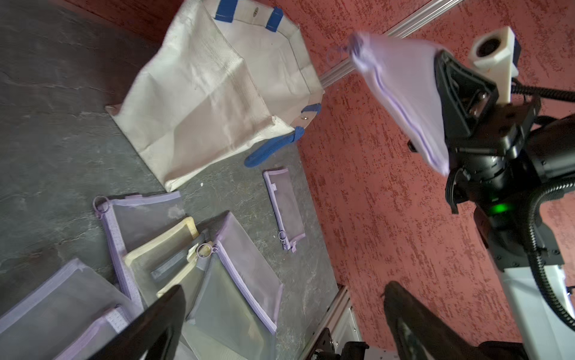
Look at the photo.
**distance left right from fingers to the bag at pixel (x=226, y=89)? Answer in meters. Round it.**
0.07 m left

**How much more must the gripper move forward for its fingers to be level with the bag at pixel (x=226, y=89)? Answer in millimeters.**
around 206 mm

